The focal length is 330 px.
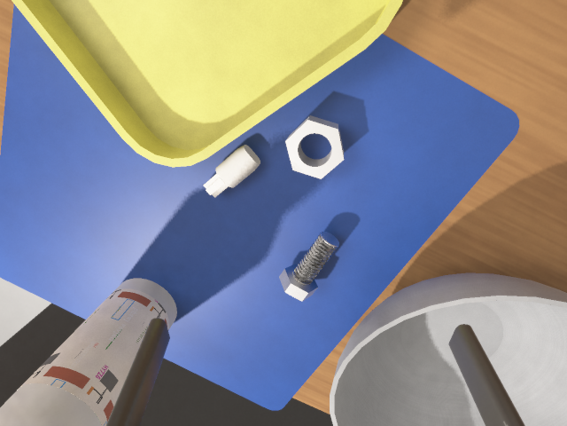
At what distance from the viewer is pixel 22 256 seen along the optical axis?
0.983 feet

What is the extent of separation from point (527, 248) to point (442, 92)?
122 mm

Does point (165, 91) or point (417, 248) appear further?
point (417, 248)

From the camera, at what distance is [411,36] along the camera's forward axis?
0.605ft

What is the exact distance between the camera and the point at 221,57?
201mm

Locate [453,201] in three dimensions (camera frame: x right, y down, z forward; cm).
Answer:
(11.1, -0.7, 21.9)

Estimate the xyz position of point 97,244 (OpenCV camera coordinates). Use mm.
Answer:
(-156, 26, 281)

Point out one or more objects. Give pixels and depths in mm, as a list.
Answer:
- bolt [308, 267]: 235 mm
- plug [233, 170]: 221 mm
- bottle [91, 361]: 214 mm
- nut [308, 162]: 211 mm
- bowl [426, 366]: 274 mm

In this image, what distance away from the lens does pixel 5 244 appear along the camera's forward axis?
11.70 inches

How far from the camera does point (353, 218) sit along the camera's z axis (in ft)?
0.769

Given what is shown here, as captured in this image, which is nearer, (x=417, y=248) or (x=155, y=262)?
(x=417, y=248)

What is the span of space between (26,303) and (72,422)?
1.752 meters

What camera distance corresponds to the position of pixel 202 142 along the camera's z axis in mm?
225

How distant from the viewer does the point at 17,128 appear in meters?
0.247

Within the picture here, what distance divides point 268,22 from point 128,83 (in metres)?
0.099

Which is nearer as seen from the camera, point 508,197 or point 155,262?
point 508,197

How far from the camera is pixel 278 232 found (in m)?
0.249

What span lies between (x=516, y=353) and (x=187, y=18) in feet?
1.063
